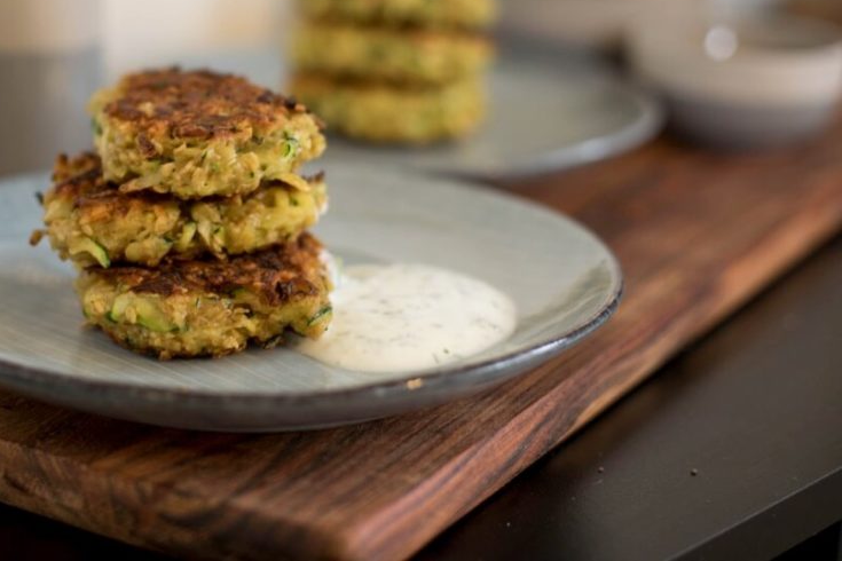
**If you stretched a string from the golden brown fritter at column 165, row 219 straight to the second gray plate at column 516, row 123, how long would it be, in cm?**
About 30.2 centimeters

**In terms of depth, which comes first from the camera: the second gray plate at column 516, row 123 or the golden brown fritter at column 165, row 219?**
The golden brown fritter

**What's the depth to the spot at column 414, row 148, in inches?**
About 34.7 inches

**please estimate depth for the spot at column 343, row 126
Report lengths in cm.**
About 89.5 centimeters

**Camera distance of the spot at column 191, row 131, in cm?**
About 65.6 centimeters

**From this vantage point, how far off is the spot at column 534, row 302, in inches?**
About 27.1 inches

